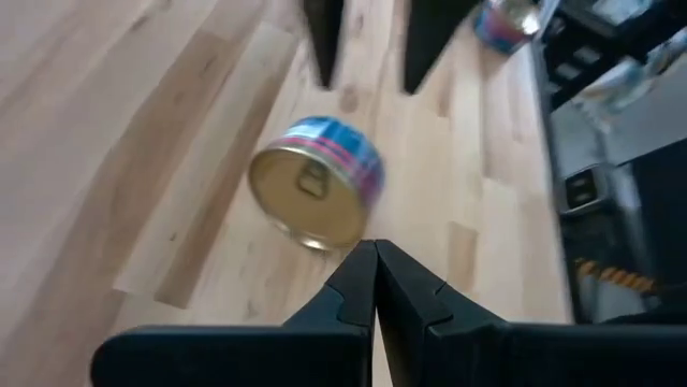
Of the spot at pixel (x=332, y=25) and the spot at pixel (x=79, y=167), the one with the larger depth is the spot at pixel (x=79, y=167).
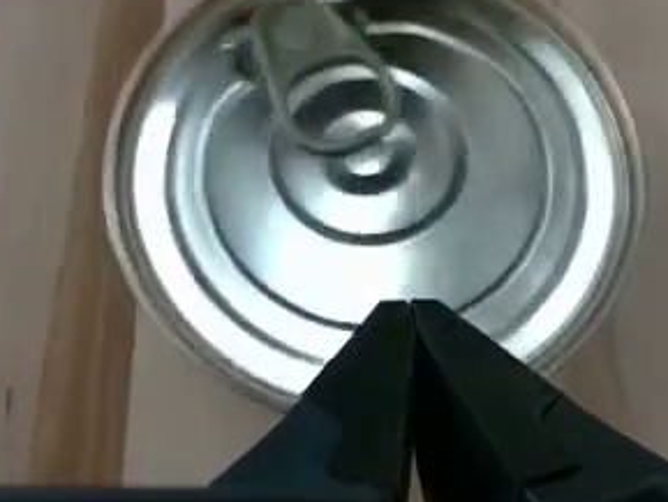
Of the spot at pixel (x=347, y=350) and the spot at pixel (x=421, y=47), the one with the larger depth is the spot at pixel (x=421, y=47).
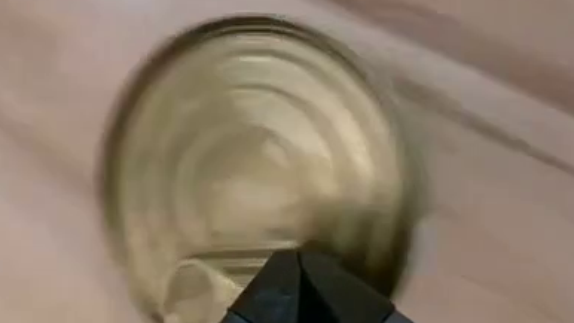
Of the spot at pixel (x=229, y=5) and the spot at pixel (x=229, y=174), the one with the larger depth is the spot at pixel (x=229, y=5).
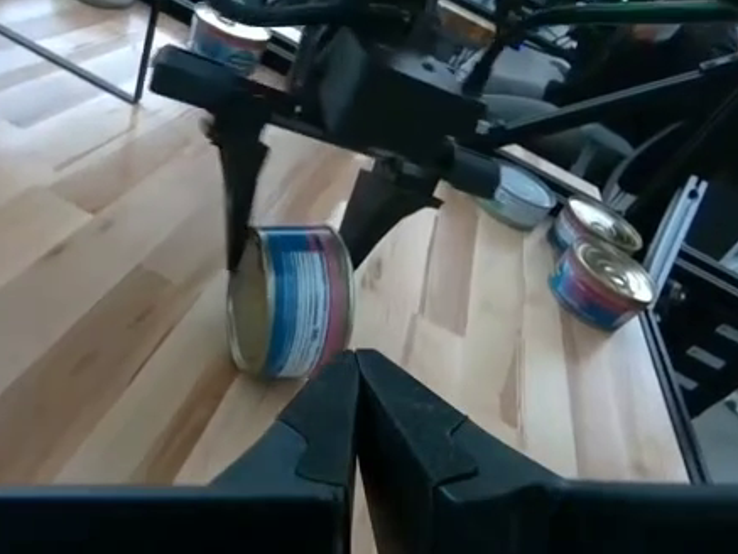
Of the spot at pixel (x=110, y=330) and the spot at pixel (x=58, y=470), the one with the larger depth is the spot at pixel (x=110, y=330).
